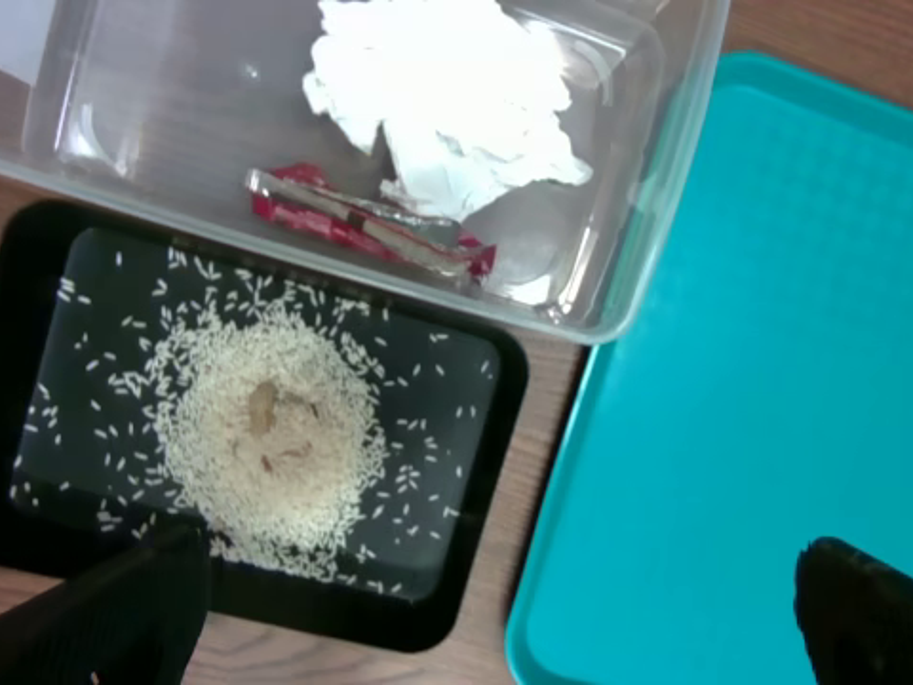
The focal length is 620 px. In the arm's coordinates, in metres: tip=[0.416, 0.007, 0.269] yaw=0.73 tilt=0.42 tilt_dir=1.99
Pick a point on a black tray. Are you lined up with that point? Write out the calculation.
Black tray: pixel (29, 531)
Where the gripper would land: (441, 373)
Offset right in the image ≈ -0.230 m
Offset up in the image ≈ -0.089 m
Image right, in the arm's axes = (cos(yaw), sin(yaw)) = (cos(0.73), sin(0.73)) = (0.745, 0.667)
Image up, in the arm's axes = (-sin(yaw), cos(yaw)) = (-0.667, 0.745)
Move = offset right × image right + offset up × image up = -0.230 × (0.745, 0.667) + (-0.089) × (-0.667, 0.745) = (-0.112, -0.220) m
New position = tip + move = (0.416, 0.007) + (-0.112, -0.220) = (0.304, -0.213) m
Distance to move = √((-0.112)² + (-0.220)²) = 0.247 m
Lined up (within 0.02 m)? 0.247 ≥ 0.02, so no
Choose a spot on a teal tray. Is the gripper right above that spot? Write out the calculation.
Teal tray: pixel (815, 400)
Where the gripper would land: (441, 373)
Offset right in the image ≈ 0.238 m
Offset up in the image ≈ -0.019 m
Image right, in the arm's axes = (cos(yaw), sin(yaw)) = (cos(0.73), sin(0.73)) = (0.745, 0.667)
Image up, in the arm's axes = (-sin(yaw), cos(yaw)) = (-0.667, 0.745)
Move = offset right × image right + offset up × image up = 0.238 × (0.745, 0.667) + (-0.019) × (-0.667, 0.745) = (0.190, 0.145) m
New position = tip + move = (0.416, 0.007) + (0.190, 0.145) = (0.606, 0.152) m
Distance to move = √(0.190² + 0.145²) = 0.239 m
Lined up (within 0.02 m)? 0.239 ≥ 0.02, so no
